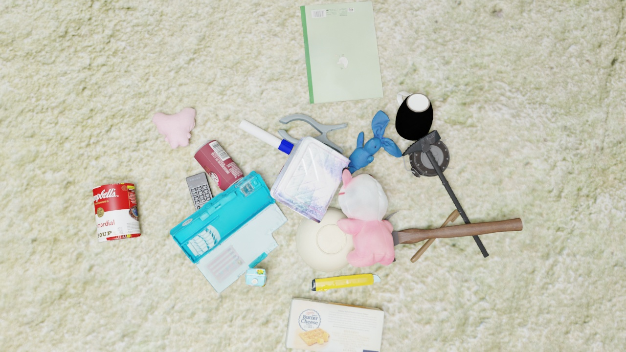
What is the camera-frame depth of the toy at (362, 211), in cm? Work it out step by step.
Opposite edges: (361, 173), (368, 266)
Actual size parallel to the image plane ≈ 20.1 cm
Size in pixels = √((368 - 361)² + (266 - 173)²) = 93 px
Focal length ≈ 450 px
Distance = focal length · actual size / size in pixels = 450 · 20.1 / 93 = 97.3 cm
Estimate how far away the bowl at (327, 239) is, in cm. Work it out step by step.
Opposite edges: (329, 207), (329, 272)
Actual size parallel to the image plane ≈ 14.7 cm
Size in pixels = 272 - 207 = 65 px
Distance = focal length · actual size / size in pixels = 450 · 14.7 / 65 = 101.8 cm
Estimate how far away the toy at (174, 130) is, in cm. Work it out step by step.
Opposite edges: (152, 121), (195, 121)
Actual size parallel to the image plane ≈ 9.9 cm
Size in pixels = 195 - 152 = 43 px
Distance = focal length · actual size / size in pixels = 450 · 9.9 / 43 = 103.6 cm
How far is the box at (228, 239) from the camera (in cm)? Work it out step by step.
Opposite edges: (192, 262), (275, 200)
Actual size parallel to the image plane ≈ 23.0 cm
Size in pixels = √((275 - 192)² + (262 - 200)²) = 104 px
Distance = focal length · actual size / size in pixels = 450 · 23.0 / 104 = 99.5 cm
